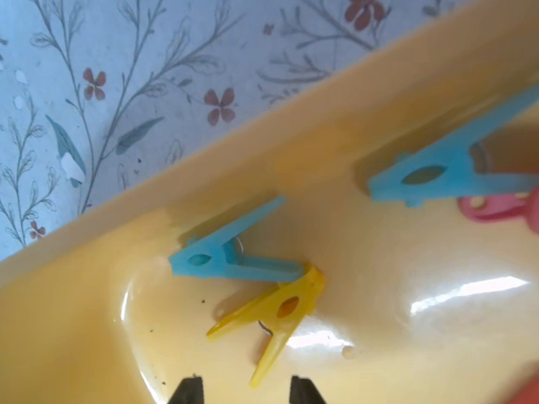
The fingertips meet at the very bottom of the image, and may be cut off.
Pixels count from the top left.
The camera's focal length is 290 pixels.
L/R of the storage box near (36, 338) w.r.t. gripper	Left.
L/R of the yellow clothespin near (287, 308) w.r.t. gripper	Right.
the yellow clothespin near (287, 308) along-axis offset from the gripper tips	3.0 centimetres.
